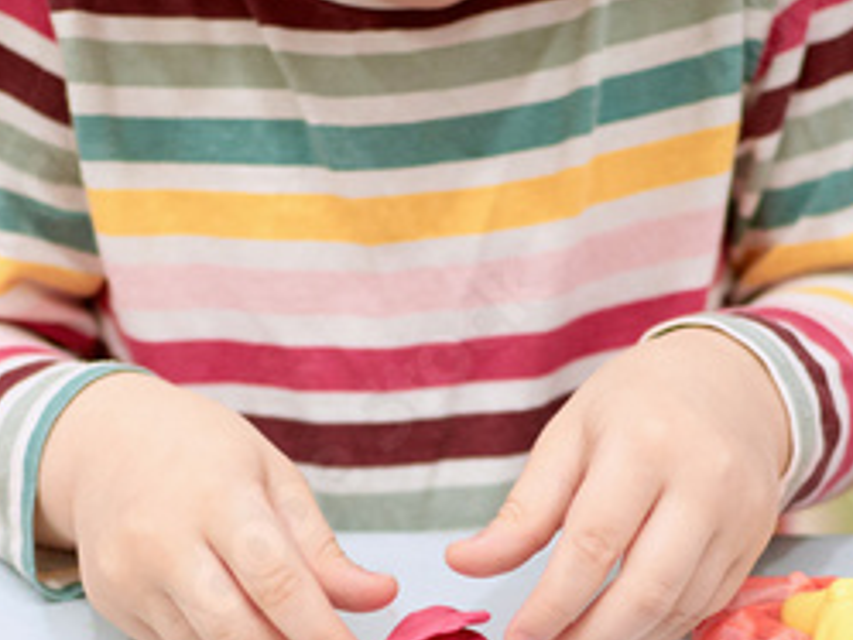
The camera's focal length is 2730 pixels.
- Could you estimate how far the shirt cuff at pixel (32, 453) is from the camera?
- around 85.9cm
